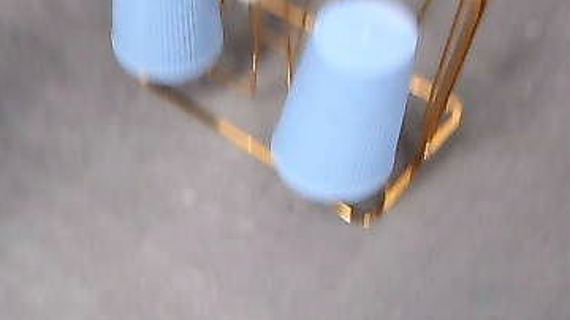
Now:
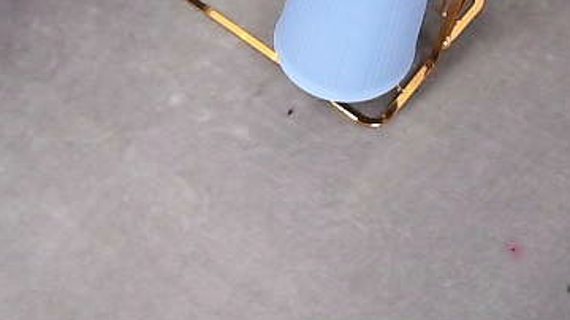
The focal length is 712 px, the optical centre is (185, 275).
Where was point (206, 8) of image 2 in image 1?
[215, 121]
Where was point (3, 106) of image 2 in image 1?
[34, 203]
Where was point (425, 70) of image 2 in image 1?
[409, 173]
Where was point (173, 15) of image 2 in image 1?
[185, 127]
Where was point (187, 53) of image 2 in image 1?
[198, 158]
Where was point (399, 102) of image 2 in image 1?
[387, 201]
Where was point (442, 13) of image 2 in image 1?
[423, 123]
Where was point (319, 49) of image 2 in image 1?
[312, 153]
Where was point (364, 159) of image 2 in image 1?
[358, 249]
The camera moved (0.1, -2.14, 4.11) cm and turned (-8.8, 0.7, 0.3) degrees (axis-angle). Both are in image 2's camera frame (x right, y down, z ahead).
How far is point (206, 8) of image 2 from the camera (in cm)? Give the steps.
In image 1: (215, 121)
Lens distortion: small
Corrected for the turn = (215, 121) rotated by (8.8, -0.7, -0.3) degrees = (206, 2)
Parallax in y = 2 − 8 = -6 px, too small to triangulate
Depth ≈ 48.4 cm
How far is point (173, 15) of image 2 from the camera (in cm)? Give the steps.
In image 1: (185, 127)
Lens distortion: small
Corrected for the turn = (185, 127) rotated by (8.8, -0.7, -0.3) degrees = (175, 8)
Parallax in y = 8 − 15 = -7 px, too small to triangulate
Depth ≈ 48.3 cm
